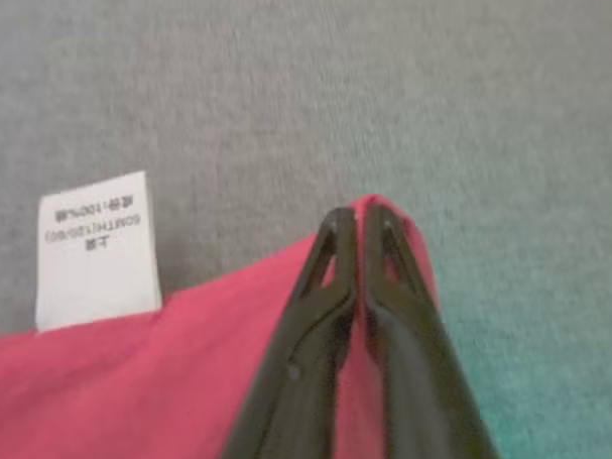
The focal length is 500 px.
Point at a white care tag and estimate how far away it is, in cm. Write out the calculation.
Pixel: (97, 266)
Opposite edges: (38, 257), (153, 243)
Apparent size = sqrt((153 - 38)^2 + (257 - 243)^2) = 116 px
Real size ≈ 2.9 cm
Distance from the camera = focal length * real size / apparent size = 500 * 2.9 / 116 = 12.5 cm
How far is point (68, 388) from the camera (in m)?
0.107
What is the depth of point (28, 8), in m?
0.173
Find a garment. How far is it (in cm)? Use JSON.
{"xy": [84, 411], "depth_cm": 10.4}
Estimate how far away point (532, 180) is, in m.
0.147
